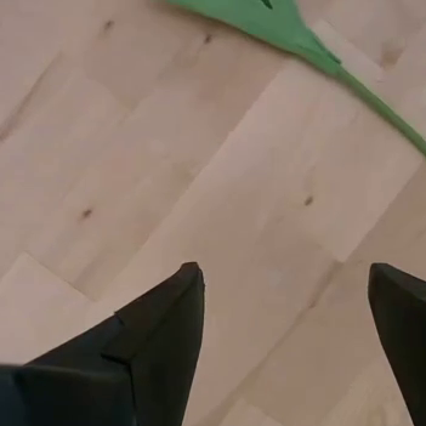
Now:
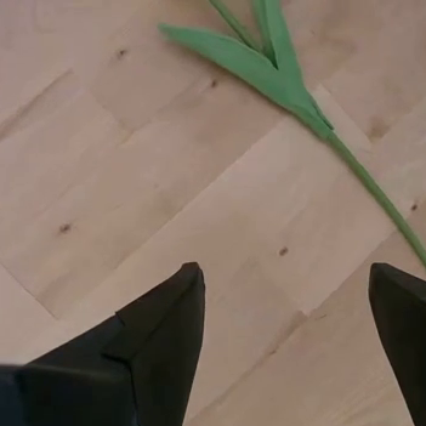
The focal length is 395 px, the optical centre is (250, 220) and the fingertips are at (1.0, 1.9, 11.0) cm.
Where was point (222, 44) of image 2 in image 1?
out of view
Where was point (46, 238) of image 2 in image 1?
[70, 225]
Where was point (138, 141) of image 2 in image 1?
[141, 113]
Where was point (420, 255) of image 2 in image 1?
out of view
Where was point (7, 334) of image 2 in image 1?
[51, 322]
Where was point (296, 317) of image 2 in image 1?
[332, 266]
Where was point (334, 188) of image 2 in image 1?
[351, 126]
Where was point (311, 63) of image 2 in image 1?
out of view
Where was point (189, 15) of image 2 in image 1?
out of view
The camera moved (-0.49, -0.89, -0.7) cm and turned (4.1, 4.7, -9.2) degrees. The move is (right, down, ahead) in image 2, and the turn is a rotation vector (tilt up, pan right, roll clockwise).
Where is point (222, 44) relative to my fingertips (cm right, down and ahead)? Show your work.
Same point in image 1: out of view, so can't triangulate
Estimated depth ≈ 20.9 cm
Right of the camera = (x − centre x) × depth ÷ focal length = (222 − 250) × 20.9 ÷ 395 = -1.5 cm
Down from the camera = (y − centre y) × depth ÷ focal length = (44 − 220) × 20.9 ÷ 395 = -9.3 cm
From the fingertips = (right, down, depth) − fingertips = (-1.5, -9.3, 20.9) − (1.0, 1.9, 11.0) = (-2.5, -11.2, 9.9) cm
Would closing now pinch that exact spot? no
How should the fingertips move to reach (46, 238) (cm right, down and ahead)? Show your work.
Same point in image 1: (70, 225)
Lens distortion: small
Without the rotation = (70, 225) rotated by (-4.1, -4.7, 9.2) degrees = (28, 221)
Shift in x = 28 − 46 = -18 px
Pixels from centre = 28 − 250 = -222 px
Depth = (focal length × move right − pixels from centre × move ahead) ÷ shift = (395 × (-0.49) − (-222) × (-0.7)) ÷ (-18) = (-193.55 − 155.4) ÷ (-18) = -348.95 ÷ (-18) = 19.4 cm
Right of the camera = (x − centre x) × depth ÷ focal length = (46 − 250) × 19.4 ÷ 395 = -10.0 cm
Down from the camera = (y − centre y) × depth ÷ focal length = (238 − 220) × 19.4 ÷ 395 = 0.9 cm
From the fingertips = (right, down, depth) − fingertips = (-10.0, 0.9, 19.4) − (1.0, 1.9, 11.0) = (-11.0, -1.0, 8.4) cm
Would closing now pinch that exact spot? no
